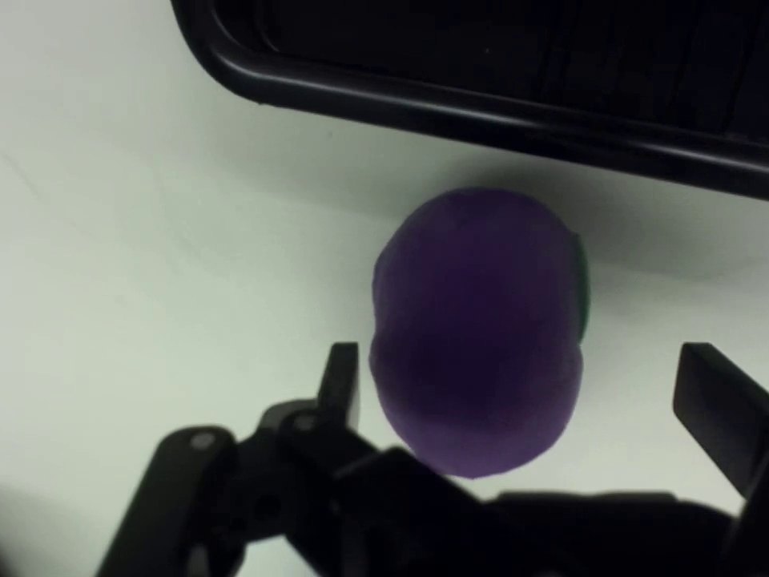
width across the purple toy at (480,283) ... 0.054 m
